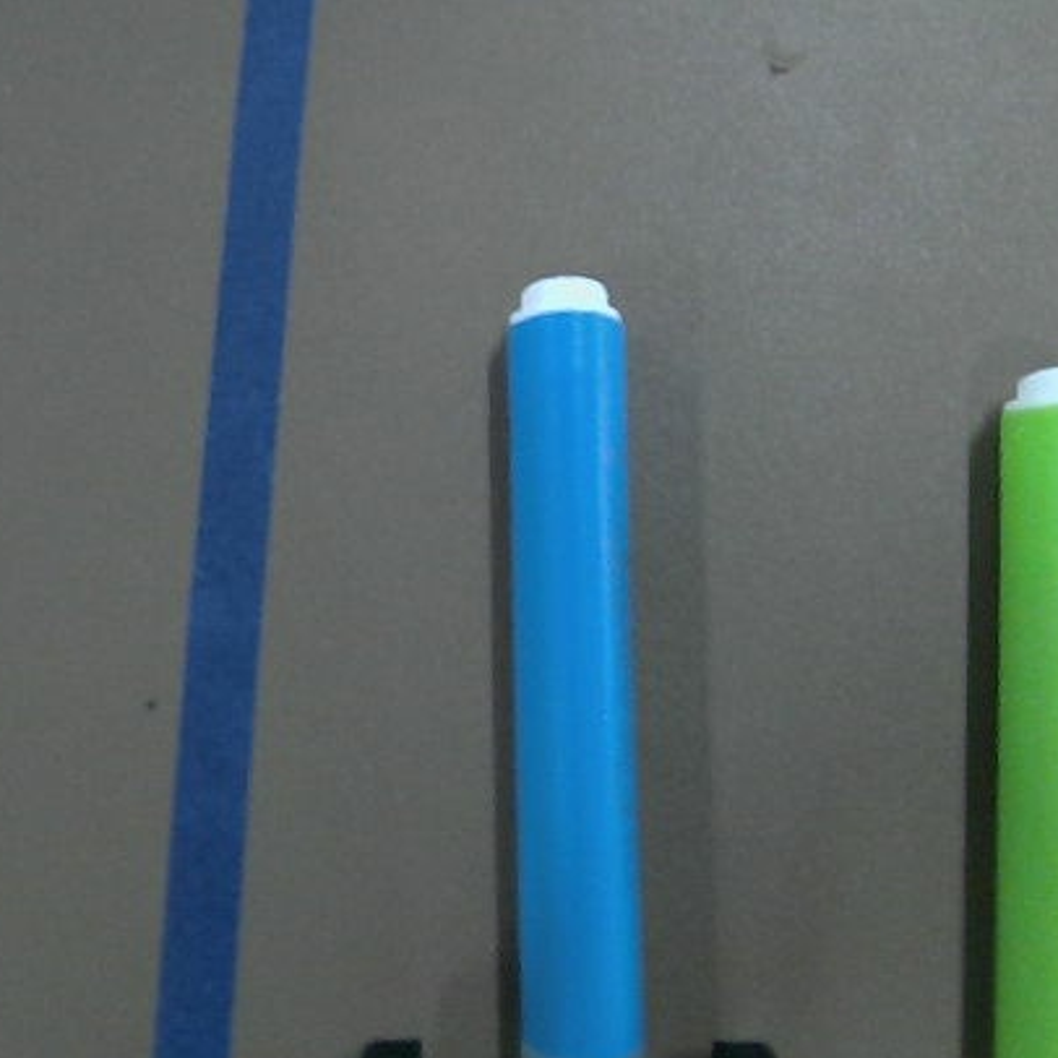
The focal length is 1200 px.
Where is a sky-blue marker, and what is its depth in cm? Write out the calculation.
Location: (574, 691)
Opposite edges: (517, 680), (629, 678)
Size in pixels = sqrt((629 - 517)^2 + (680 - 678)^2) = 112 px
Actual size ≈ 1.4 cm
Depth = focal length * actual size / size in pixels = 1200 * 1.4 / 112 = 15.0 cm
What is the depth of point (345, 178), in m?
0.177
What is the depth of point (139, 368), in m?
0.172
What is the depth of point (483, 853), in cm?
16.1
